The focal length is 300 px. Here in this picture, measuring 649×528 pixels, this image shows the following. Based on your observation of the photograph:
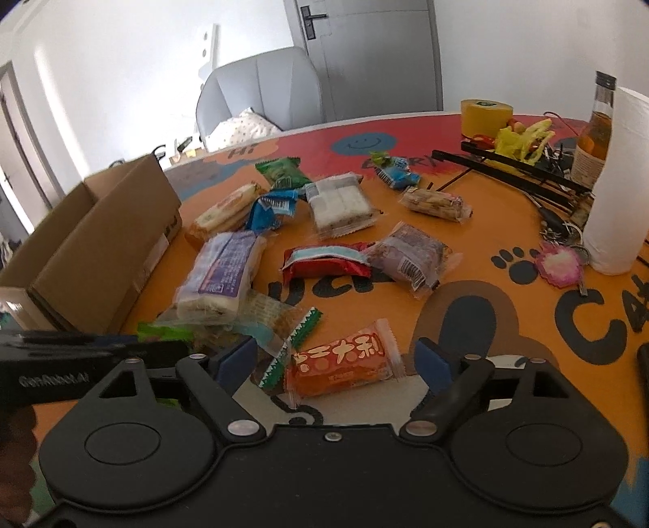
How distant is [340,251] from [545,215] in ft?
0.621

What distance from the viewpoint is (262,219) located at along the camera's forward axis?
27.8 cm

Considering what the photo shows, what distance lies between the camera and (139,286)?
0.252 m

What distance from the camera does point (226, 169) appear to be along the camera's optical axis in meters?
0.446

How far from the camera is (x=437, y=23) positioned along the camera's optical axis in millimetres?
1286

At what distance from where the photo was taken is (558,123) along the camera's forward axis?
0.415 metres

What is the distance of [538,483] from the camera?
0.109 ft

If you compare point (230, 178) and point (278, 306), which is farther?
point (230, 178)

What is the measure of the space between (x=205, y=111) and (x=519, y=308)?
3.643 feet

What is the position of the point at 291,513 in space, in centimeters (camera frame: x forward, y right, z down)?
(3.5, -0.6, 3.8)

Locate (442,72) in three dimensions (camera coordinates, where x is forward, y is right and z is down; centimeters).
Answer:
(150.6, 67.6, -121.3)

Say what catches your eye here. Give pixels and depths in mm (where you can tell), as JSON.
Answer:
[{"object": "orange-red snack packet", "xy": [340, 361], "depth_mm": 155}, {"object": "paper towel roll", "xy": [616, 182]}, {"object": "long purple bread pack", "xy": [221, 276], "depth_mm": 179}, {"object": "red packet", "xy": [324, 260], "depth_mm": 223}, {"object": "glass bottle", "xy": [596, 130]}, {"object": "white cake pack", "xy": [338, 202], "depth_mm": 260}]

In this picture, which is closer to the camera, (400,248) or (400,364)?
(400,364)

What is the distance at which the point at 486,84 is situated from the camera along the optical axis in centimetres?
100.4

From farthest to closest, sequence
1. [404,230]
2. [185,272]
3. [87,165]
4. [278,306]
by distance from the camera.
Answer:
[87,165], [185,272], [404,230], [278,306]

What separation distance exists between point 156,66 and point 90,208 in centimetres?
193.5

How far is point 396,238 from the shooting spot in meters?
0.212

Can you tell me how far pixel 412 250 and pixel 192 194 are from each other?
346 mm
